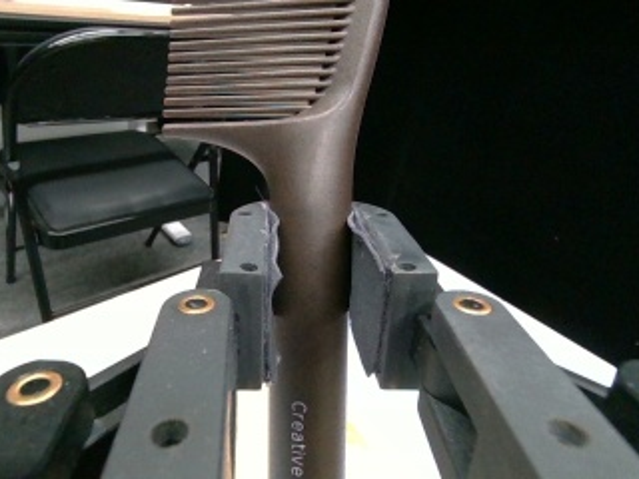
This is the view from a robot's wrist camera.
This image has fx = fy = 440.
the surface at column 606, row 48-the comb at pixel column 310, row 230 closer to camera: The comb at pixel column 310, row 230
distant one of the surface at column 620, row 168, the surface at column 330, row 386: The surface at column 620, row 168
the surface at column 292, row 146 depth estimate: 95 mm
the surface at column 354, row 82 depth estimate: 97 mm
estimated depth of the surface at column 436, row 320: 75 mm
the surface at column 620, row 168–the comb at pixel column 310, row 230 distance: 918 mm
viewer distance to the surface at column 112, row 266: 1278 mm
